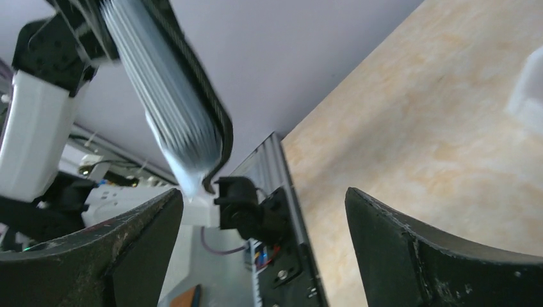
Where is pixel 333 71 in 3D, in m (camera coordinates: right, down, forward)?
(0.153, -0.206, 0.682)

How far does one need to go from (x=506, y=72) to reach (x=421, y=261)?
0.403m

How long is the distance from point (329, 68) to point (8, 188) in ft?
2.069

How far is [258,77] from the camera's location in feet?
2.202

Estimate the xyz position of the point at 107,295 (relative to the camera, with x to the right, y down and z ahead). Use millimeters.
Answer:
(-47, 40, 78)

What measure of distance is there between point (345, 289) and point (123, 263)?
35.2 cm

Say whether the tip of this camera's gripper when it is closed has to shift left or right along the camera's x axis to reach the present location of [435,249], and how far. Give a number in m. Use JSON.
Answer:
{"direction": "right", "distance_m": 0.046}

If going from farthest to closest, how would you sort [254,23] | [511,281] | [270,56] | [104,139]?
[104,139] → [270,56] → [254,23] → [511,281]

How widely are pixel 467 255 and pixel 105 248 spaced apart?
9.4 centimetres

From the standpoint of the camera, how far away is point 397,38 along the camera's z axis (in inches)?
22.04

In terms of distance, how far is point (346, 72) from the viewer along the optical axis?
0.686m

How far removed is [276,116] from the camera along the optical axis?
74.0cm

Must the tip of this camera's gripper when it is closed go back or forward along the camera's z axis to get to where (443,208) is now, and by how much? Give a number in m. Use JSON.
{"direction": "forward", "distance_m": 0.179}

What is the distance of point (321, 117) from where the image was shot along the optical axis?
2.057 ft

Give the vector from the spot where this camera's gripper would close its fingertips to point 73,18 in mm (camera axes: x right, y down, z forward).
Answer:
(-137, -118, 45)

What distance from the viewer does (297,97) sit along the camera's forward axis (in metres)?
0.715

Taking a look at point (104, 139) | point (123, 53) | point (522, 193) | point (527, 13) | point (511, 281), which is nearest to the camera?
point (511, 281)

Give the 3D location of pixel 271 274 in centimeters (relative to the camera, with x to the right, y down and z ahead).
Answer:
(0.0, 20.5, 47.5)

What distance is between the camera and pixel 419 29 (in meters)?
0.524

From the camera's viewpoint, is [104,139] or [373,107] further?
[104,139]

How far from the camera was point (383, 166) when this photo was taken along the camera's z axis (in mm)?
428

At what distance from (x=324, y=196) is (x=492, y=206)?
0.810 ft

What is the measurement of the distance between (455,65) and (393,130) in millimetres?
131

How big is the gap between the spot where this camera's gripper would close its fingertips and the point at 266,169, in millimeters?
543

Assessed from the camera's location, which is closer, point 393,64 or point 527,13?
point 527,13

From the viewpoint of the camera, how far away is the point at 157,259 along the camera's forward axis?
11.3 cm
